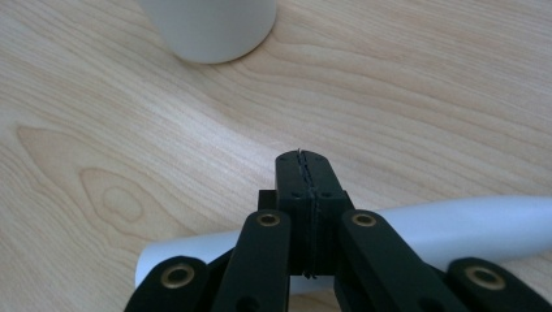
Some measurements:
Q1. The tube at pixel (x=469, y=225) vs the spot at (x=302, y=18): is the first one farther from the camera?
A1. No.

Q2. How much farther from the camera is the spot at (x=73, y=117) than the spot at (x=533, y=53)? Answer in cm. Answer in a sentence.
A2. It's 2.3cm deeper.

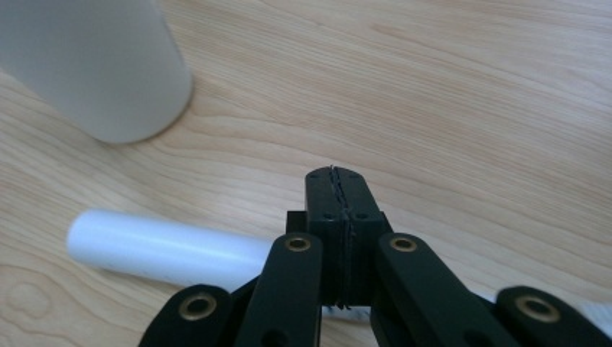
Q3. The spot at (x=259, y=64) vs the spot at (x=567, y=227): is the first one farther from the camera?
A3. Yes.

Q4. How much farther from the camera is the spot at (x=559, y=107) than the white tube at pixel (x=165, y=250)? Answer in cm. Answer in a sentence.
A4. It's 3.6cm deeper.

